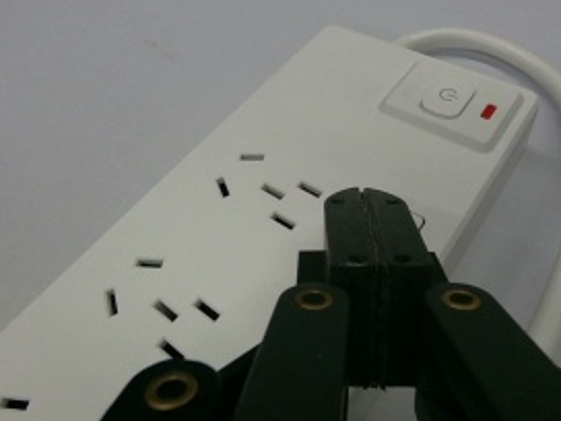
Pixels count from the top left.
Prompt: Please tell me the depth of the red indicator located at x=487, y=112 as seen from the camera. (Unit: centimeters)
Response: The depth is 13.1 cm.

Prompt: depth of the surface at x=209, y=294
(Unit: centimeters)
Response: Roughly 11.8 cm from the viewpoint.

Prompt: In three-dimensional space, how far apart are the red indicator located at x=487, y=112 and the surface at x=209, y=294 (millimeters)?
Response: About 97 mm, straight-line.

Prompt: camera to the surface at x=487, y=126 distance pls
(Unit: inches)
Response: Roughly 5.1 in.

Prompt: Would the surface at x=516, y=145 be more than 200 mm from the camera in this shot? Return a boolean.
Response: False

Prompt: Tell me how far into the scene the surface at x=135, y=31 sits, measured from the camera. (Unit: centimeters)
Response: 23.8 cm or so.

